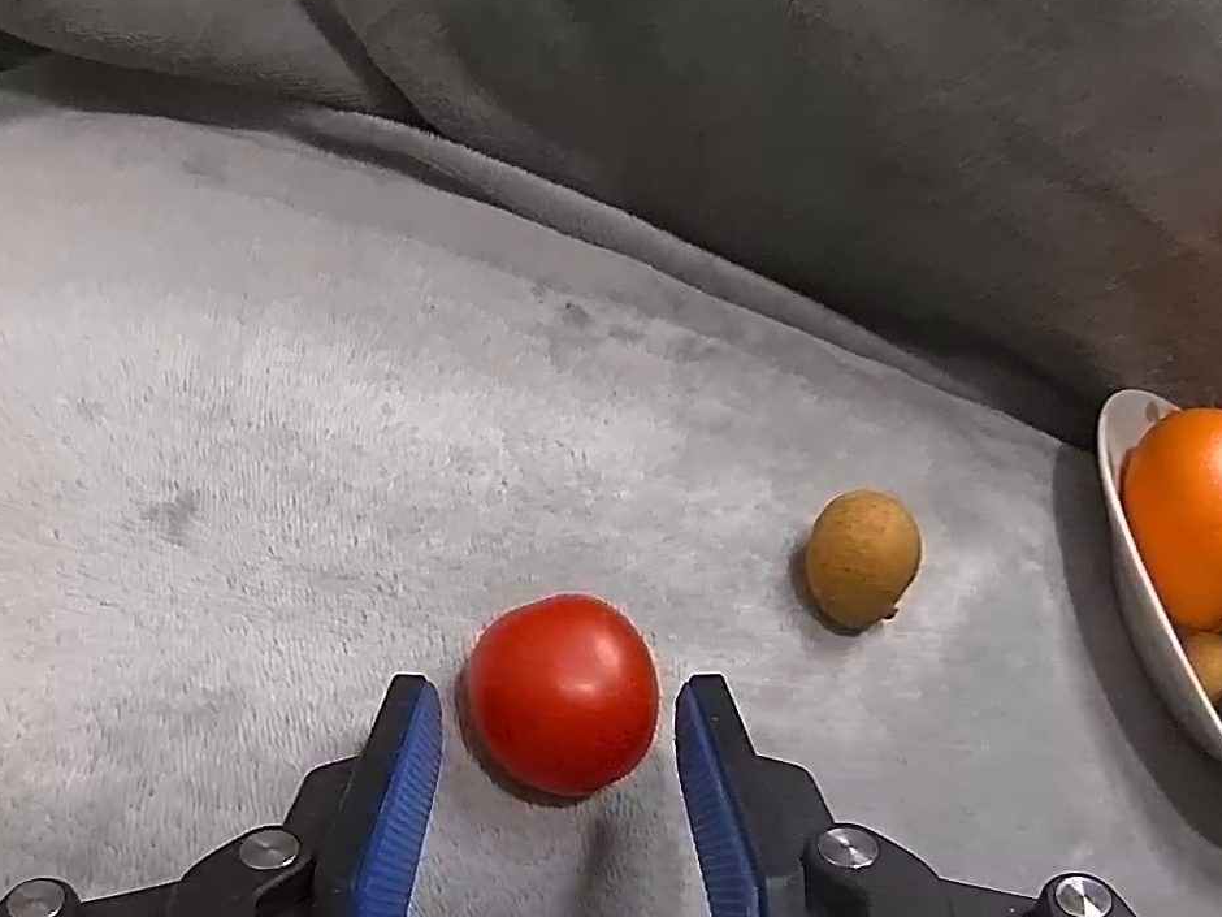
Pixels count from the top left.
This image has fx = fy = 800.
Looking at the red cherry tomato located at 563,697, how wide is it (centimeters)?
3.0 centimeters.
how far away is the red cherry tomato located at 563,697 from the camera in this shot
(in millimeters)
120 millimeters.
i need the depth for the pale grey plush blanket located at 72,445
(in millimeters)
136 millimeters.
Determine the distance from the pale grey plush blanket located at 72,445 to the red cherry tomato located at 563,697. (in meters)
0.105 meters.
